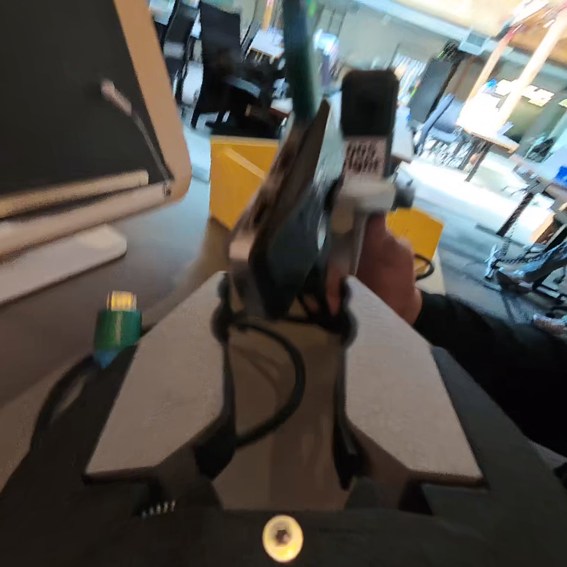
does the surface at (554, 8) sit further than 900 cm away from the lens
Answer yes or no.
no
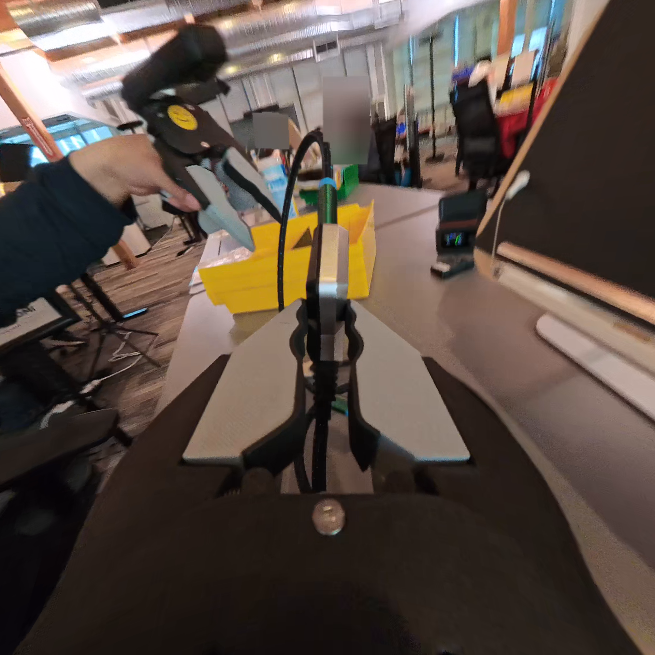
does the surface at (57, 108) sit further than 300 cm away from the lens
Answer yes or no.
yes
